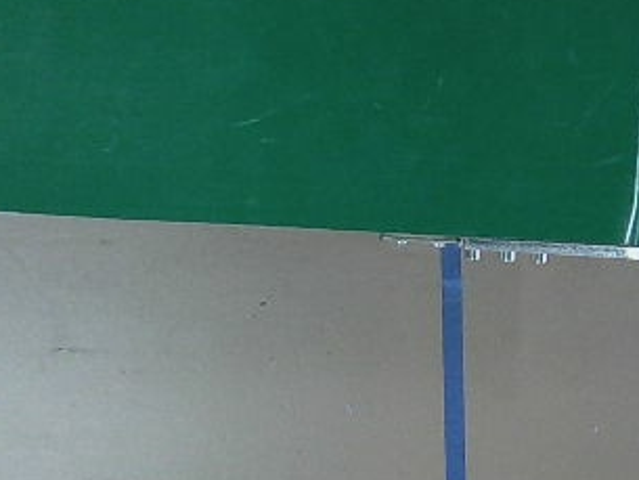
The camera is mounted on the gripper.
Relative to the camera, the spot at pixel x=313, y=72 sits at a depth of 40.4 cm.
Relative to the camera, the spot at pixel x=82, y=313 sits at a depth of 49.2 cm.
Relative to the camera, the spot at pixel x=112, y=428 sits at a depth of 49.6 cm.
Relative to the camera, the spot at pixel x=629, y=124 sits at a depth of 40.1 cm.
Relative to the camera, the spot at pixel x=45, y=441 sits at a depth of 49.8 cm.
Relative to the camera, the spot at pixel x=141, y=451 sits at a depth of 49.7 cm.
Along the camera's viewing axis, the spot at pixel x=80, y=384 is 49.5 cm out.
